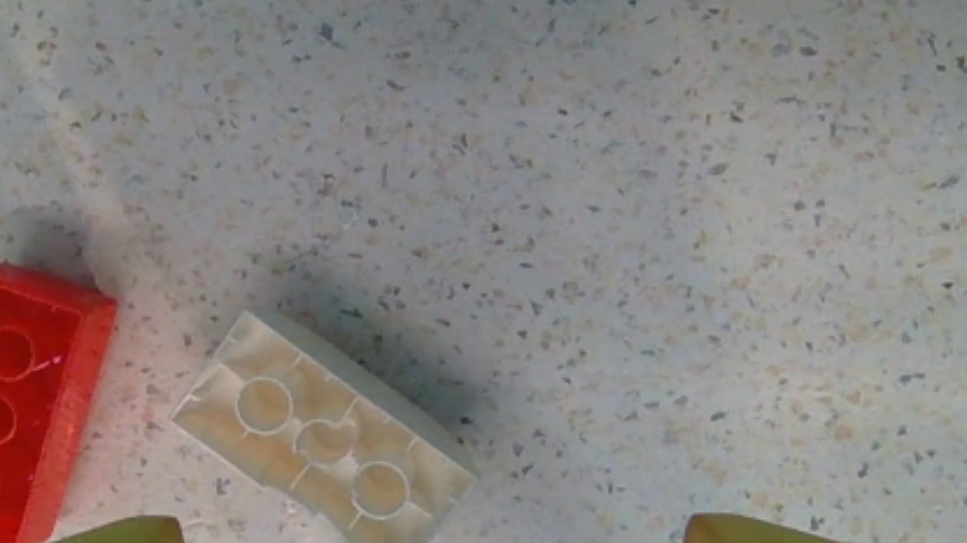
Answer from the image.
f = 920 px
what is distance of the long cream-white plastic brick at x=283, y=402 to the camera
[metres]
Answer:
0.202 metres
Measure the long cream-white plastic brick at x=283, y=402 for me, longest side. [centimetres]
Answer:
6.2 centimetres
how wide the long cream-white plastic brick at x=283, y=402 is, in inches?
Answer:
1.2 inches
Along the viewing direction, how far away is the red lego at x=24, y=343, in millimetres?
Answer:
209 millimetres
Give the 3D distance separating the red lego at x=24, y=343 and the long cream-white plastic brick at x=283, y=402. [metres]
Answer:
0.062 metres
